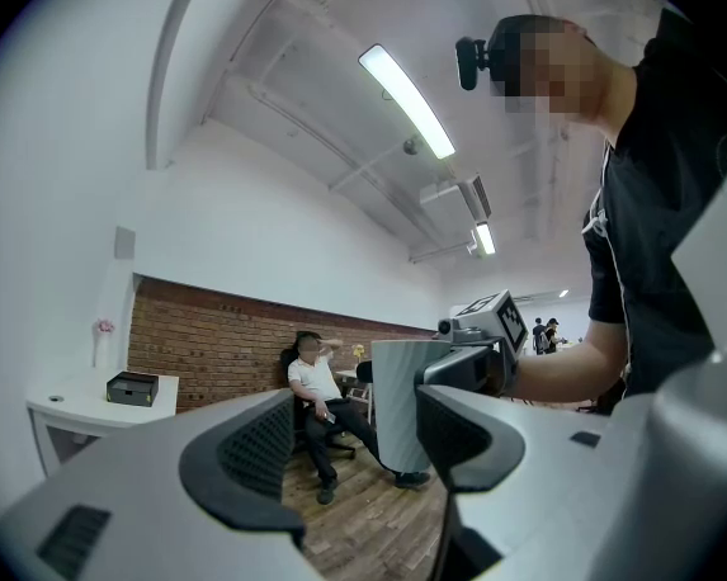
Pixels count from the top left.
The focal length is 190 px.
Looking through the camera, the spot at (x=524, y=221) is about 288 centimeters away.
The seated person at (x=314, y=385) lies at roughly 142 centimeters from the camera.
The distance from the camera to the spot at (x=273, y=343) is 161 centimeters.
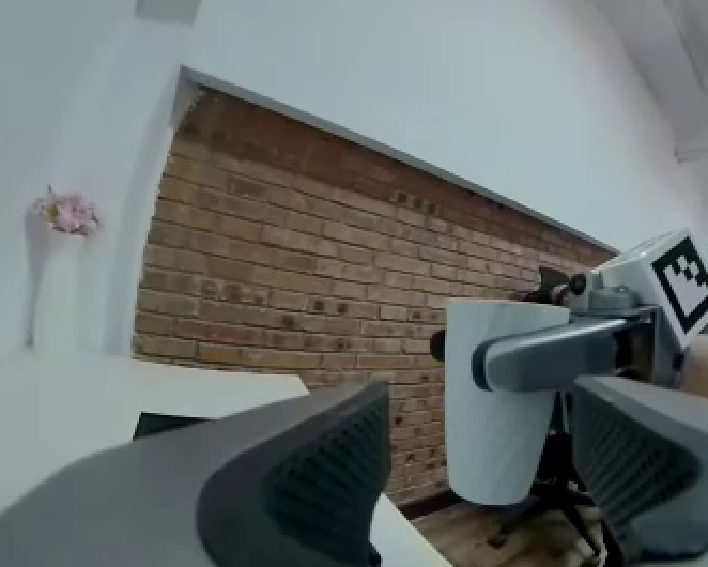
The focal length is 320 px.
Looking through the camera, the spot at (x=467, y=527) is about 115 centimeters away.
The spot at (x=480, y=178) lies at roughly 103 centimeters from the camera.
The distance from the camera to the brick wall at (x=291, y=268) is 97 centimeters.
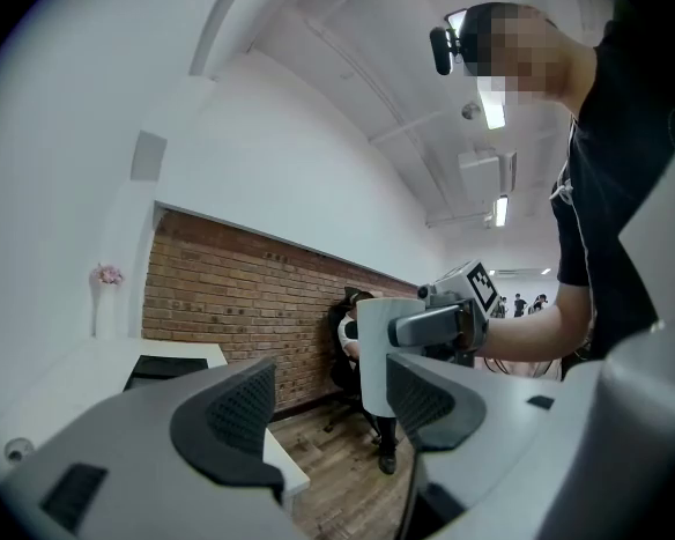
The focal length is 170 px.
Looking through the camera, the cup at (x=371, y=368) is about 14 centimeters away.
The spot at (x=481, y=195) lies at roughly 197 centimeters from the camera.
The distance from the camera to the spot at (x=351, y=414) is 116 centimeters.
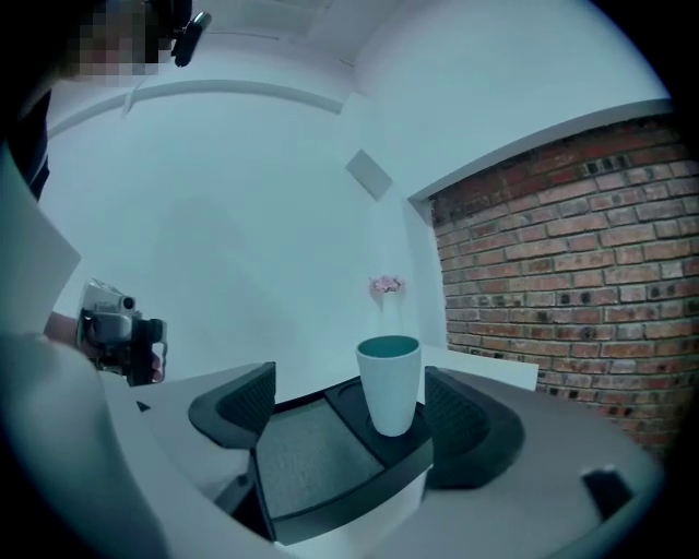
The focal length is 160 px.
Looking through the camera, the spot at (x=375, y=161) is about 60 centimeters away.
The spot at (x=226, y=212) lies at roughly 45 centimeters from the camera.
The distance from the camera to the spot at (x=330, y=312) is 61 centimeters.
